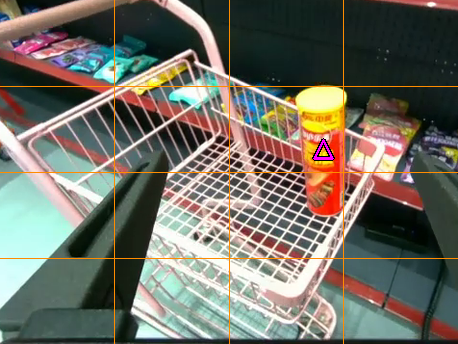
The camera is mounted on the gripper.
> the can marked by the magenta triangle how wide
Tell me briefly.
Close to 2.4 inches.
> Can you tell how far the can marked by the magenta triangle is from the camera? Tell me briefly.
It's 17.8 inches away.
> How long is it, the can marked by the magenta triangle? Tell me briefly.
Around 8.3 inches, longest side.
